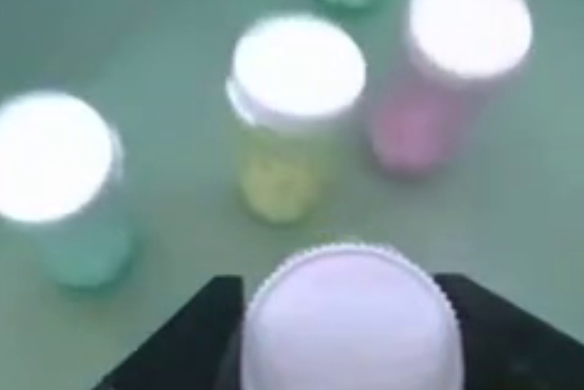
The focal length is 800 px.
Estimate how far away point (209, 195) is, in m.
0.203
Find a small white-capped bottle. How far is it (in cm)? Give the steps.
Location: (47, 145)
Edge pixels: (18, 227), (117, 138)
Apparent size = sqrt((117 - 18)^2 + (227 - 138)^2) = 133 px
True size: about 2.4 cm
Distance from the camera = focal length * true size / apparent size = 800 * 2.4 / 133 = 14.4 cm
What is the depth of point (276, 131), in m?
0.151
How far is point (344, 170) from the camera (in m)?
0.208
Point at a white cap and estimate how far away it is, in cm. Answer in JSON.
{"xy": [354, 369], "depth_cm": 9.0}
